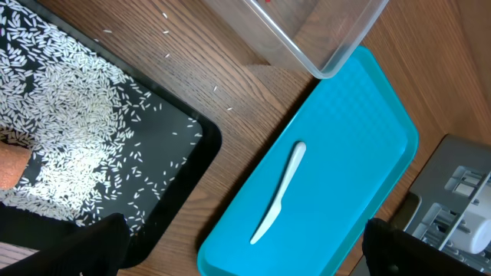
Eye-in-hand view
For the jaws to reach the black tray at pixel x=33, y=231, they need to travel eight inches left, four inches down and four inches forward.
